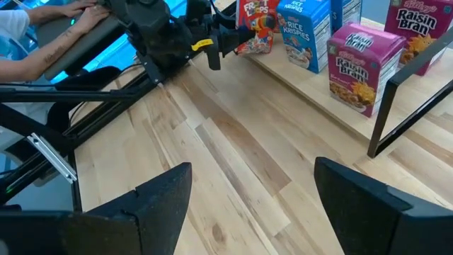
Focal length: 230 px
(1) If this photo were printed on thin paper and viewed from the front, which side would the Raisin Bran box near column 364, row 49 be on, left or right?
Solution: right
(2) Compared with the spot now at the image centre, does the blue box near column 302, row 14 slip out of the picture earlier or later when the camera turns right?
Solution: later
